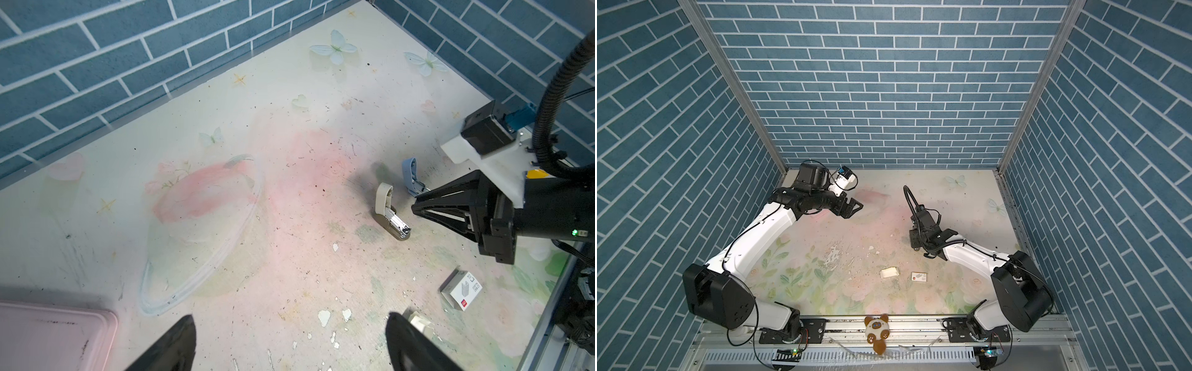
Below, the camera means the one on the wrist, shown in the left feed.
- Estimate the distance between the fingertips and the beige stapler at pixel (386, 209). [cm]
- Close to 30.2cm.
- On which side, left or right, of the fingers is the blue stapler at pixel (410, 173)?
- Right.
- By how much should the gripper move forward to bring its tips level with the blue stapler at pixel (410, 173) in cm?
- 27.9cm along the approach axis.
